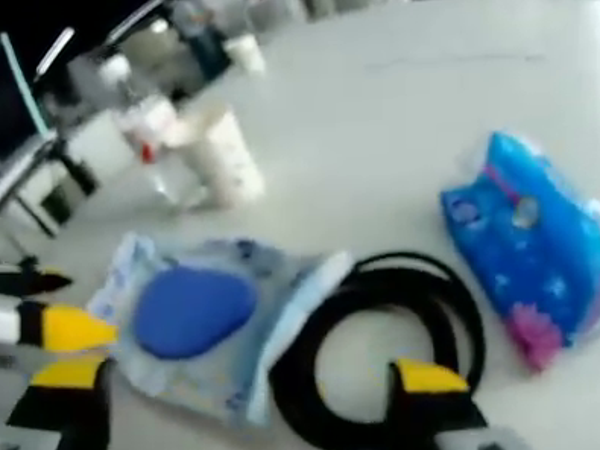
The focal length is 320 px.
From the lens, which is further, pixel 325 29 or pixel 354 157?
pixel 325 29

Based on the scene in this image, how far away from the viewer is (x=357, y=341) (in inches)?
6.48

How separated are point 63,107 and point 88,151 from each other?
115.96 inches

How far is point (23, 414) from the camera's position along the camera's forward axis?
0.053 m

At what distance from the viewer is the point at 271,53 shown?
803 mm

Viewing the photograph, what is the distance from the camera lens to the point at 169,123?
0.947ft

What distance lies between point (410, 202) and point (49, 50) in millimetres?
5003

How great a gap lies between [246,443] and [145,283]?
168 mm

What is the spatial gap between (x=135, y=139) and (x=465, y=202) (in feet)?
0.934

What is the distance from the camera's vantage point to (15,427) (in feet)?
0.151

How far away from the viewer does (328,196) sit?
263 mm

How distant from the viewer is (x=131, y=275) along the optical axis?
0.260 meters

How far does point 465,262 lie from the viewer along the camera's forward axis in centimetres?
17.3

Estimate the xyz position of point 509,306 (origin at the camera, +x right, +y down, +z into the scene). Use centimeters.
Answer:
(10.7, 4.0, 13.4)

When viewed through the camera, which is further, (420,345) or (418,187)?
(418,187)

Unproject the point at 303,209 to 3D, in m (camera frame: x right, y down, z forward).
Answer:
(0.003, -0.013, 0.264)

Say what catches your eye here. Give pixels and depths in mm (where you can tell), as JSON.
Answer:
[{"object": "coiled black cable", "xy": [388, 345]}, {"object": "bag", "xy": [243, 376], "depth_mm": 143}]

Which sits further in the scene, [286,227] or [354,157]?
[354,157]
